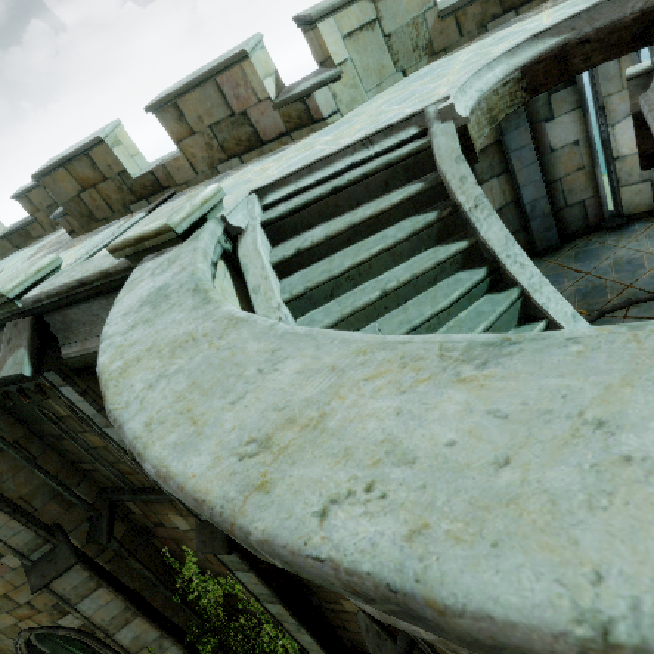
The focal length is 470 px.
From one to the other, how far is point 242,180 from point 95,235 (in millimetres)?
4595

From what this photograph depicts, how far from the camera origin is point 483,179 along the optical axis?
896 centimetres

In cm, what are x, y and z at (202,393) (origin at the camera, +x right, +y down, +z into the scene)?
(-51, 28, 209)

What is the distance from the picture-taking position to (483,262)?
4548mm

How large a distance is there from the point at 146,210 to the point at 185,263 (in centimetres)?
538

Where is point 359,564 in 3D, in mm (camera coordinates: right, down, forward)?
(78, 533, 1063)

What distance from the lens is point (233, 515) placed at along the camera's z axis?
140 centimetres

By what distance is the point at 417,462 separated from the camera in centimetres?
120

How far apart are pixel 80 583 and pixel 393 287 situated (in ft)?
34.0

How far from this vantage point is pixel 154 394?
7.59 feet

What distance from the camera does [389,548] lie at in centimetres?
105

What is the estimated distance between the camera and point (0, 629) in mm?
11739

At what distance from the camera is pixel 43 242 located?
1473cm

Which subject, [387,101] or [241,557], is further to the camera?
[241,557]

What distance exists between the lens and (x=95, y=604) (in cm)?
1100

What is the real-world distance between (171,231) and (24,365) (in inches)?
137

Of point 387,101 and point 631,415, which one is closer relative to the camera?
point 631,415

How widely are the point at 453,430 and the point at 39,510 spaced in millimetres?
11790

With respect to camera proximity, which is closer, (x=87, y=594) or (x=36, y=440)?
(x=36, y=440)

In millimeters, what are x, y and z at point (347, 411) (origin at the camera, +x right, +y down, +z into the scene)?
(72, 265, 1502)

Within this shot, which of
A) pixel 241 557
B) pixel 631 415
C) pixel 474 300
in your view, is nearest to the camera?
pixel 631 415

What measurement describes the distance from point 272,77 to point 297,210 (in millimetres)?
3706

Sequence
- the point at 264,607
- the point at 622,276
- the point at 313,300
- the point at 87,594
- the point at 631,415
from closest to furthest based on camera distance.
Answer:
the point at 631,415, the point at 313,300, the point at 622,276, the point at 264,607, the point at 87,594
